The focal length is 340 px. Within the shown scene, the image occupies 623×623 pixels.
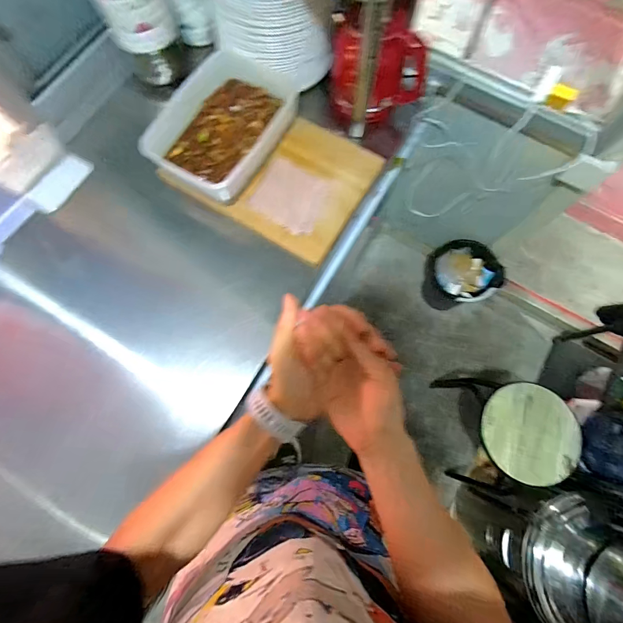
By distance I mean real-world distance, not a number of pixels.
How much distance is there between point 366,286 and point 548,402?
2.914ft

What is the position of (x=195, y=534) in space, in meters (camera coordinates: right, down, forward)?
(-0.121, 0.233, 0.355)

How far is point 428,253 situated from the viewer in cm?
155.3

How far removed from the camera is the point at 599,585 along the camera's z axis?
86.4cm

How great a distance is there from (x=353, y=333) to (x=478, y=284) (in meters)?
1.172

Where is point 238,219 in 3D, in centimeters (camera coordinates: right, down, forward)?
(-15.4, -19.4, 71.8)

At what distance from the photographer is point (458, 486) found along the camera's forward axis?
1.369 meters

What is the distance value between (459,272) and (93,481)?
1608 millimetres

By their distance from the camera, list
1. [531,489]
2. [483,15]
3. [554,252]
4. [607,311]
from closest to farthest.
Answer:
1. [531,489]
2. [607,311]
3. [554,252]
4. [483,15]

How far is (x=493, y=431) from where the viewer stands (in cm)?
97.1

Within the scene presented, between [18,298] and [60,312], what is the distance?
130 mm

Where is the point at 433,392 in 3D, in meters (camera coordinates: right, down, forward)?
(0.528, 0.351, 1.468)

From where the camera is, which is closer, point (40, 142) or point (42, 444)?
point (40, 142)

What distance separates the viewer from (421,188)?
1.131 m

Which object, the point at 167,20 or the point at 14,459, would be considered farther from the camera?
the point at 14,459

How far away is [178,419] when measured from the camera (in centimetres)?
142.7

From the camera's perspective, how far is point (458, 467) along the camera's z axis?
141.0 cm

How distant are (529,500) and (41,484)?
1.529 metres

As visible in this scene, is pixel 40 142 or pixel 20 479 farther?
pixel 20 479

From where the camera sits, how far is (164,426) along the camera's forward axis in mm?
1380

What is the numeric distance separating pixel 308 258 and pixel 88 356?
895mm

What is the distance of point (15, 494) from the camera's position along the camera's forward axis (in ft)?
3.475

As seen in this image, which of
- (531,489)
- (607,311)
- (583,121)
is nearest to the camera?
(583,121)
